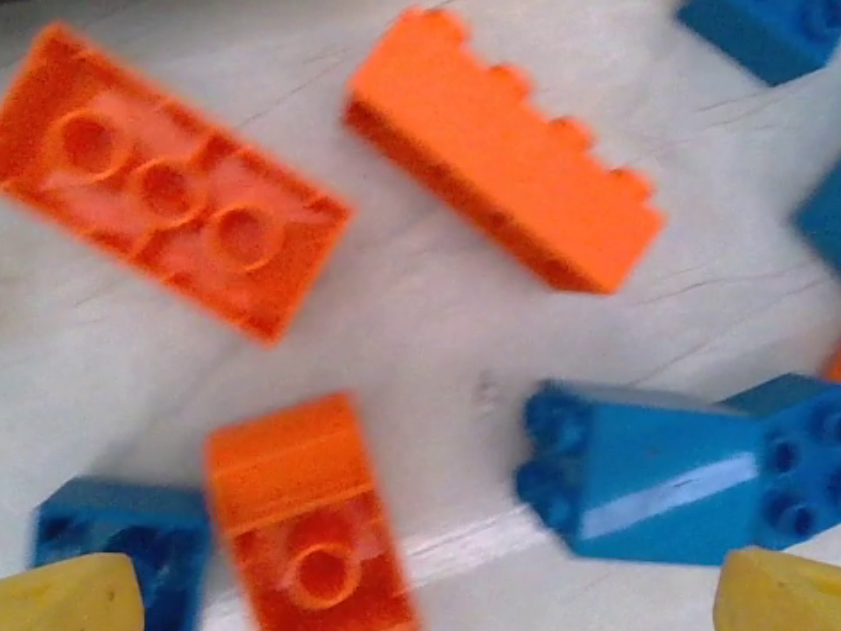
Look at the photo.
- With the gripper at the image centre, which of its sides is more likely to bump the blue brick at (155, 526), right or left?
= left
- Which way do you tap the orange curved brick at (449, 116), right or left in this view, to open the gap between it and the blue brick at (155, 526)?
= right
